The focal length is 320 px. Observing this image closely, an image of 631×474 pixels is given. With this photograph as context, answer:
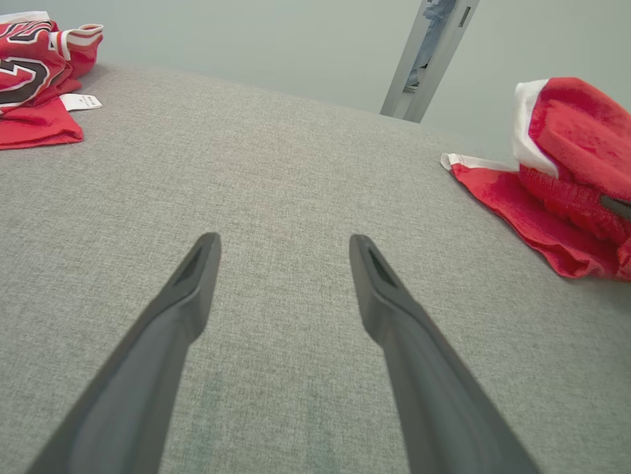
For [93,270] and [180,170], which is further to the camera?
[180,170]

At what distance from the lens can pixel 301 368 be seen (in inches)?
6.41

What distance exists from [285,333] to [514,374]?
130mm

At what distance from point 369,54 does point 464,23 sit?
17.9 centimetres

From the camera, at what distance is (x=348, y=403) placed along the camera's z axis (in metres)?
0.159

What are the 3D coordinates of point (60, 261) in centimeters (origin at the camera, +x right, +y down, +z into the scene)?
(-14.2, 1.4, 16.2)

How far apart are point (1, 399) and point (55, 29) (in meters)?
0.319

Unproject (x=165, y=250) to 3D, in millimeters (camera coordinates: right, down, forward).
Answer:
(-90, 8, 183)

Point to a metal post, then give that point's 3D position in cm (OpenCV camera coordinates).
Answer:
(426,58), at (22.5, -36.4, 67.0)

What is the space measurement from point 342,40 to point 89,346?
685 mm

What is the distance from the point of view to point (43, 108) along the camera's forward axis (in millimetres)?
249

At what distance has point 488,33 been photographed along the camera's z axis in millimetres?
635

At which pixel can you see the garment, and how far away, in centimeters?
(577, 152), 25.7 centimeters

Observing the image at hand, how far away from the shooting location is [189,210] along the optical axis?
0.684 ft

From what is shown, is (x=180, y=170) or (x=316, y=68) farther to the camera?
(x=316, y=68)

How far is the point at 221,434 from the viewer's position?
13.7cm

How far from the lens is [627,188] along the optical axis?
0.239 metres

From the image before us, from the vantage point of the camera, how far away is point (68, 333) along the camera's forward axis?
0.464 ft

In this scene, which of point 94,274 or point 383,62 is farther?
point 383,62
